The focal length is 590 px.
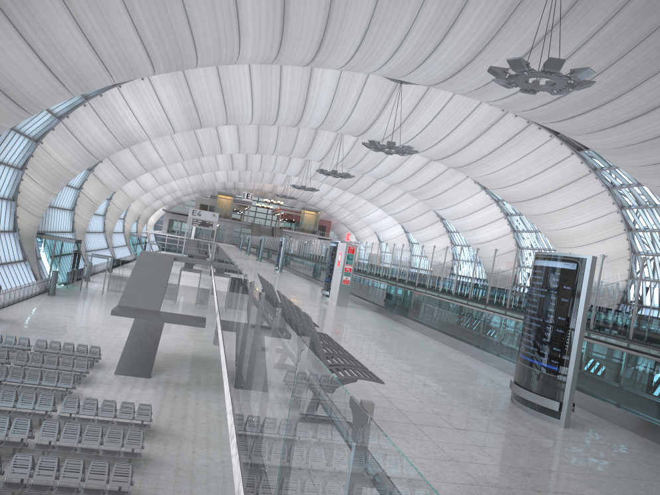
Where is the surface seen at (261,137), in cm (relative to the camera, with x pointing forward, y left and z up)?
(6197, 715, 1155)

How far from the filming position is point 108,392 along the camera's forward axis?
2182cm

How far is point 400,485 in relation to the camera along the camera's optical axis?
3.82ft

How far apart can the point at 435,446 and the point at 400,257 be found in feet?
52.6

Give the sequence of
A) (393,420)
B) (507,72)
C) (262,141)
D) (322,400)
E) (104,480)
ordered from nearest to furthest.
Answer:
(322,400) → (393,420) → (104,480) → (507,72) → (262,141)

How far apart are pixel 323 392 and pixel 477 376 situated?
736 centimetres

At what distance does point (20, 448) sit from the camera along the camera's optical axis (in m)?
15.5

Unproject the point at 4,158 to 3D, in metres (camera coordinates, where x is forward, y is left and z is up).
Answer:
(36.92, 20.37, 5.55)

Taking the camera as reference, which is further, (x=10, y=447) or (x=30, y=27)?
(x=30, y=27)

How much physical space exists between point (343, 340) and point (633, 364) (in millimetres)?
4566

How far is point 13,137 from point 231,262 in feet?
111

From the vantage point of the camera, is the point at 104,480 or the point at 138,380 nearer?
the point at 104,480

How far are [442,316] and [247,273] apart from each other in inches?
578

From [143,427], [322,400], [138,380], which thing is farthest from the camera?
[138,380]

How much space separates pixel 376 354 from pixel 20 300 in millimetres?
36510

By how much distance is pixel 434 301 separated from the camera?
13223 mm

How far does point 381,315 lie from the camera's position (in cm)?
1614

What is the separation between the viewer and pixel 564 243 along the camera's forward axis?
53.5 metres

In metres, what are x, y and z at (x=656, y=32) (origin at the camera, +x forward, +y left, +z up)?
(26.09, -14.39, 9.49)

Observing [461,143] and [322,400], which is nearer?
[322,400]

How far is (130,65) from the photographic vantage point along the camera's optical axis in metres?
27.7

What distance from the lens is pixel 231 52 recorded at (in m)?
29.1

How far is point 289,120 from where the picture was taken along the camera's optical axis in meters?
47.8
